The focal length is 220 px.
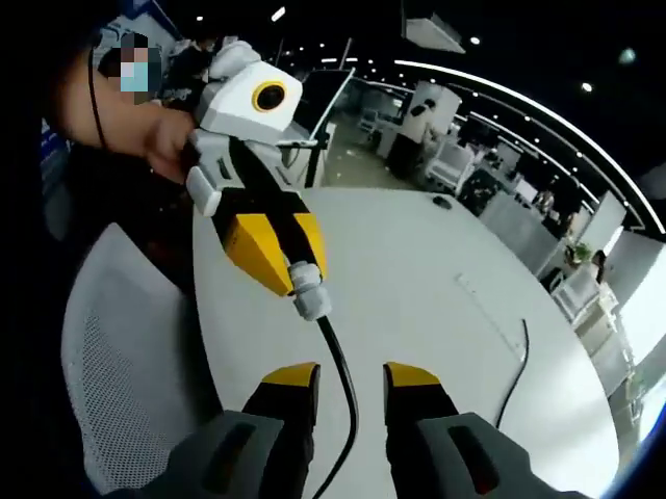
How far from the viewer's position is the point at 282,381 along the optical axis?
0.269 feet

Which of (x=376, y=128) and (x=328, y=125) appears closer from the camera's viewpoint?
(x=328, y=125)

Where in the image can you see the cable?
(340, 372)

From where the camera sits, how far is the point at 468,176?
2408mm

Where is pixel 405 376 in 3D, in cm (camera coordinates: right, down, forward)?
(2.8, 5.3, 8.6)

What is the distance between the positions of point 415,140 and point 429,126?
0.365m

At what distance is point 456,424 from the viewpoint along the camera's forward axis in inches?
1.91

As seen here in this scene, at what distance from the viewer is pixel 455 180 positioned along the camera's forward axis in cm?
235.4

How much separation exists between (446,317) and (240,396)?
0.406 metres

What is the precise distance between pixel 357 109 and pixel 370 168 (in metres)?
2.428

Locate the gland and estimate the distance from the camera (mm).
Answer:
(309, 290), 118 mm

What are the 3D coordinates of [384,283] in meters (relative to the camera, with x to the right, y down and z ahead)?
(0.085, 0.051, 0.441)

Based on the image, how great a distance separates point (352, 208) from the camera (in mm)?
633

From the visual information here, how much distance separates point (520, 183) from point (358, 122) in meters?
3.594

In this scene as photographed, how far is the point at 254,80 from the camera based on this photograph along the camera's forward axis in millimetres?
107

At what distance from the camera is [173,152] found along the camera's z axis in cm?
12.0

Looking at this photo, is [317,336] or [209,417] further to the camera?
[317,336]

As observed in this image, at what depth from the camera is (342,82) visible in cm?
44.4

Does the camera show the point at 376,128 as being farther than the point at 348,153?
Yes
